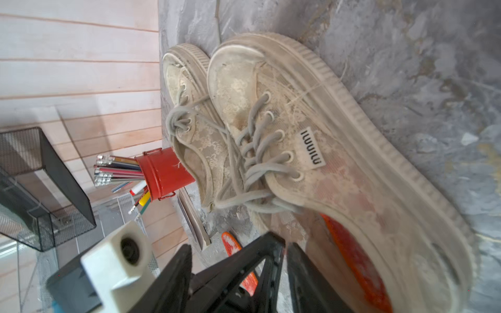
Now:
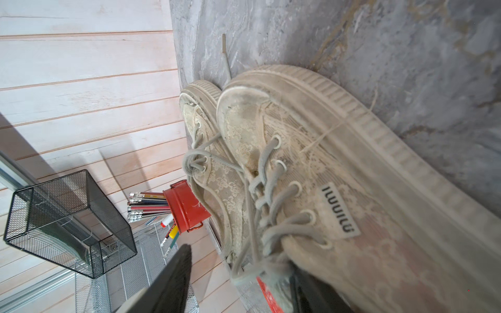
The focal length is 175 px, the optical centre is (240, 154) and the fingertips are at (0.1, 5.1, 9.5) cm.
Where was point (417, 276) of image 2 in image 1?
[359, 188]
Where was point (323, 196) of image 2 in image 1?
[301, 138]
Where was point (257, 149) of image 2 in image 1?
[245, 105]
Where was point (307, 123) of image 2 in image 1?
[295, 81]
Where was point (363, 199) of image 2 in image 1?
[331, 140]
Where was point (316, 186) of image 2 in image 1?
[296, 132]
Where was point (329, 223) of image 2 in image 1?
[303, 159]
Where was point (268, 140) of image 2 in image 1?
[260, 95]
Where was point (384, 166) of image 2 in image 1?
[346, 120]
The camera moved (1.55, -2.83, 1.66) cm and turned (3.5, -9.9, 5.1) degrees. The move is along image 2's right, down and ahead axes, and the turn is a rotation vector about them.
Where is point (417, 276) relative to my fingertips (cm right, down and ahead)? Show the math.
Same point in image 1: (359, 188)
Lens distortion: small
Without the rotation = (359, 188) rotated by (-3.5, 9.9, -5.1) degrees = (416, 191)
Parallax in y = 191 - 276 = -85 px
Pixels from centre = 191 - 154 = 37 px
Depth = (focal length * move down - pixels from centre * move ahead) / parallax = (175 * (-2.83) - 37 * 1.66) / (-85) = (-495.25 - 61.42) / (-85) = -556.67 / (-85) = 6.5 cm
Right of the camera ≈ 6.6 cm
Down from the camera ≈ 4.2 cm
From the fingertips = (right, down, depth) - fingertips = (6.6, 4.2, 6.5) - (0.1, 5.1, 9.5) = (6.5, -0.9, -3.0) cm
Would the fingertips close on that exact spot? no
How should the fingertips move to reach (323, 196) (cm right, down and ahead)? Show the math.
Same point in image 1: (301, 138)
Lens distortion: small
Without the rotation = (301, 138) rotated by (-3.5, 9.9, -5.1) degrees = (336, 141)
Parallax in y = 141 - 196 = -55 px
Pixels from centre = 141 - 154 = -13 px
Depth = (focal length * move down - pixels from centre * move ahead) / parallax = (175 * (-2.83) - (-13) * 1.66) / (-55) = (-495.25 - (-21.58)) / (-55) = -473.67 / (-55) = 8.6 cm
Right of the camera ≈ 4.1 cm
Down from the camera ≈ 1.9 cm
From the fingertips = (right, down, depth) - fingertips = (4.1, 1.9, 8.6) - (0.1, 5.1, 9.5) = (4.0, -3.2, -0.9) cm
Would the fingertips close on that exact spot? no
